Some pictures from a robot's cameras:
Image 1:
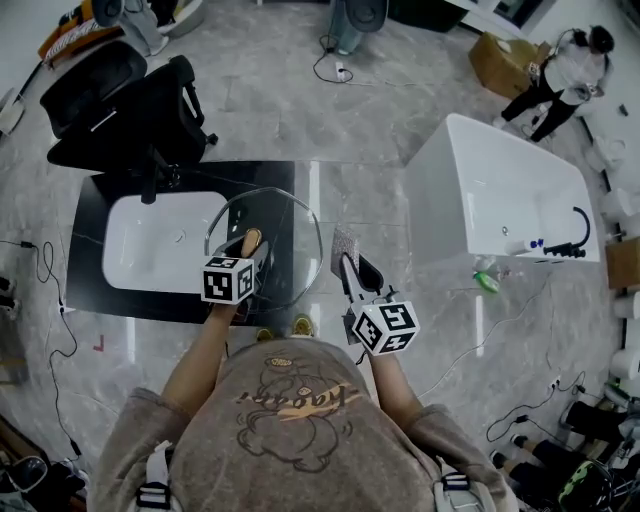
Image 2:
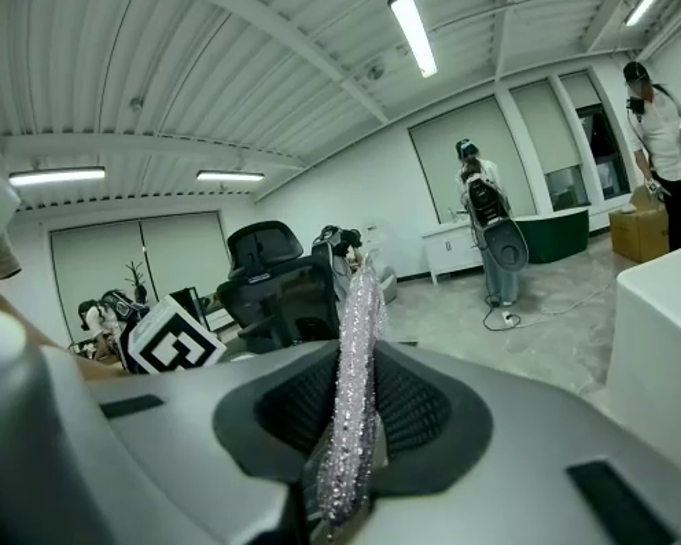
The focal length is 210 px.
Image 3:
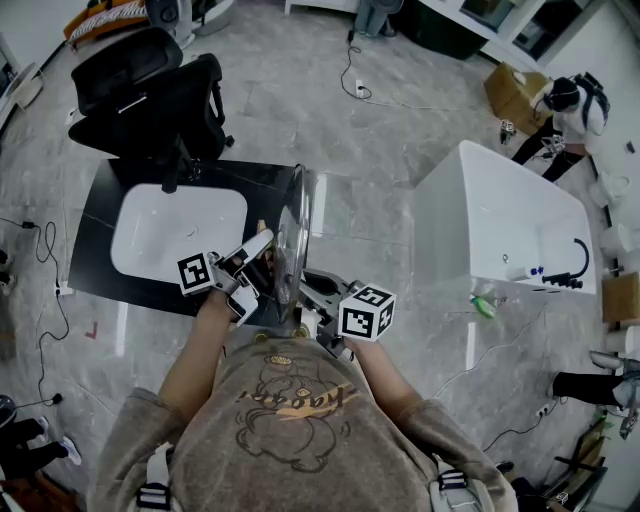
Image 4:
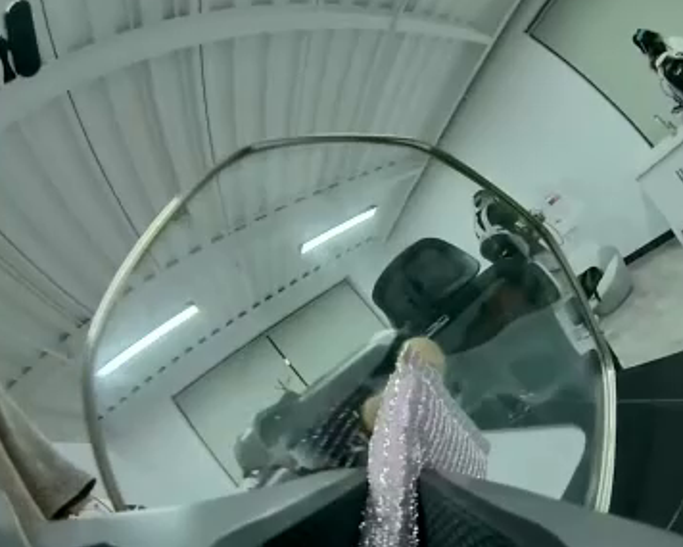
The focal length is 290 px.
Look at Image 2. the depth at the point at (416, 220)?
~10.5 feet.
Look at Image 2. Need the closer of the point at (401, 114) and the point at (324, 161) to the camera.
The point at (401, 114).
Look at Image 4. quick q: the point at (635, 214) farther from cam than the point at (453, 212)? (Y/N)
N.
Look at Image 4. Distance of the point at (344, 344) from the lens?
~15.8 feet.
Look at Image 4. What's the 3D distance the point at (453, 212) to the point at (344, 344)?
~9.0 feet.
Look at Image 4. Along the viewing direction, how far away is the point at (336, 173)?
~11.2 feet.
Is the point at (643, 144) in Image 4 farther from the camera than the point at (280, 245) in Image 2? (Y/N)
Y.
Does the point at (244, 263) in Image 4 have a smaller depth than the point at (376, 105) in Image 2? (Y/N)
N.
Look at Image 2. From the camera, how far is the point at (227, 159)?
~8.8 feet.
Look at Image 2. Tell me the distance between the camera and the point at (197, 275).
~13.2 feet.
